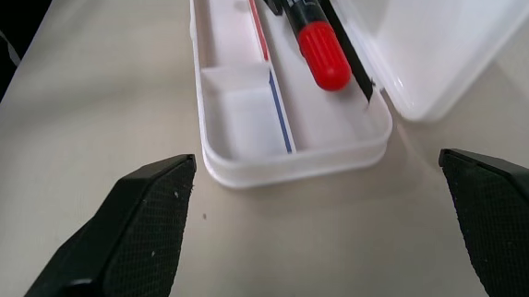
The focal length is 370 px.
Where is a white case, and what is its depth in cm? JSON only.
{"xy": [271, 103], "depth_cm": 20.1}
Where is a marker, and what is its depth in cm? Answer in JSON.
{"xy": [320, 49], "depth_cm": 17.3}
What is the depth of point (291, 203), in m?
0.169
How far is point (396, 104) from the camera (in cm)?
18.5
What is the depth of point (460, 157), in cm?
9.5
